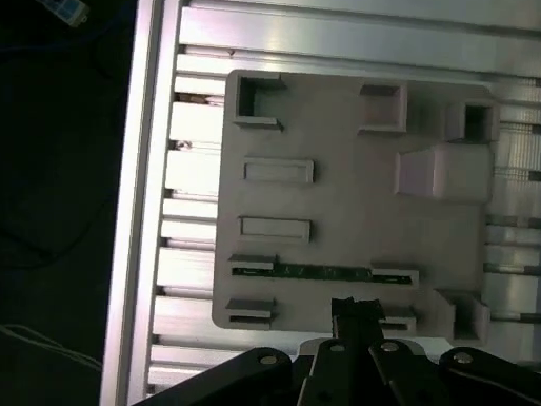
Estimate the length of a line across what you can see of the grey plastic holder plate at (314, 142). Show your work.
Actual size ≈ 21.5 cm
Opposite edges: (219, 198), (484, 215)
Size in pixels = √((484 − 219)² + (215 − 198)²) = 266 px
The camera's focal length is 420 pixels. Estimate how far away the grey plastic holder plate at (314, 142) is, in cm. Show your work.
Distance = focal length × actual size ÷ size in pixels = 420 × 21.5 ÷ 266 = 33.9 cm
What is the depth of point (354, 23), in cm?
34.7
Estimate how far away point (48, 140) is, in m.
1.139
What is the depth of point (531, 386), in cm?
9.7
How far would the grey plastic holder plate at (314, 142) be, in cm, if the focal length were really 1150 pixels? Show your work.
Distance = focal length × actual size ÷ size in pixels = 1150 × 21.5 ÷ 266 = 93.0 cm
